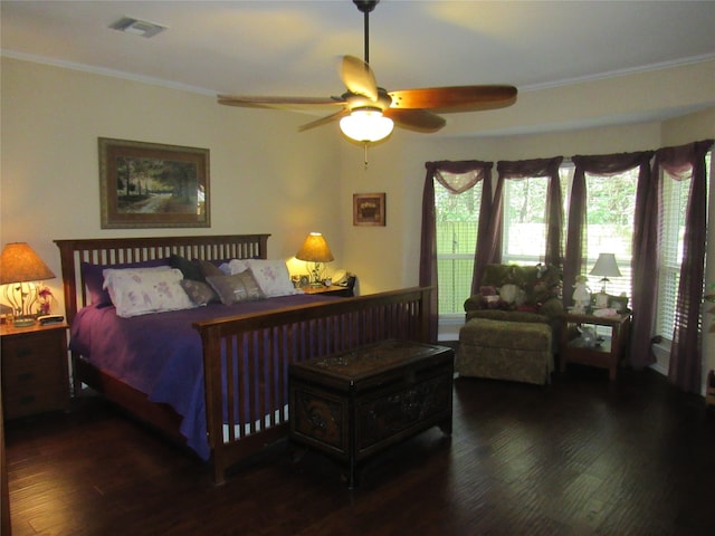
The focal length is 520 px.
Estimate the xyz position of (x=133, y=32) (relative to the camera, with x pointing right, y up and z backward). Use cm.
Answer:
(-143, 150, -330)

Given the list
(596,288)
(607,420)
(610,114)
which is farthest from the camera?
(596,288)

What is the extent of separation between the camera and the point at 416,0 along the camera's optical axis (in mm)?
2816

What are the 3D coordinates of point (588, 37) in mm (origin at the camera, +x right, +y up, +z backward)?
(1517, 1517, -3393)

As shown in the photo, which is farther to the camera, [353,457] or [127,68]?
[127,68]

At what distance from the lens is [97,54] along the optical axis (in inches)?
147

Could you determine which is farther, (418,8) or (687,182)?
(687,182)

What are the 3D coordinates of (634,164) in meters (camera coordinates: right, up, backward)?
(2.56, 0.96, -4.78)

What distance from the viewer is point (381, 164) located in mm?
5812

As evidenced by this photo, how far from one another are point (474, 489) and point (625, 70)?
350 centimetres

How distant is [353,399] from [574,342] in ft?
10.2

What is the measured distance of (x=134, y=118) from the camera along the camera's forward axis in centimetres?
435

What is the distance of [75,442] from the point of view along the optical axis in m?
3.27

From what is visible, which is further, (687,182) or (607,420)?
(687,182)

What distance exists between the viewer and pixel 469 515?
98.1 inches

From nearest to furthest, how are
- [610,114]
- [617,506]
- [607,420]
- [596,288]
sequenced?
[617,506], [607,420], [610,114], [596,288]

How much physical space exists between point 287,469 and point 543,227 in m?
3.79

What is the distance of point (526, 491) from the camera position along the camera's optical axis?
2699 mm

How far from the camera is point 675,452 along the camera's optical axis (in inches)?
123

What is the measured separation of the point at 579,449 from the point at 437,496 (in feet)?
3.61

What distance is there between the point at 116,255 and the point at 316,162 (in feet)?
8.08

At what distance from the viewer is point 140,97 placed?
14.4ft

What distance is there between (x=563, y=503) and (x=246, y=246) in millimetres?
3650
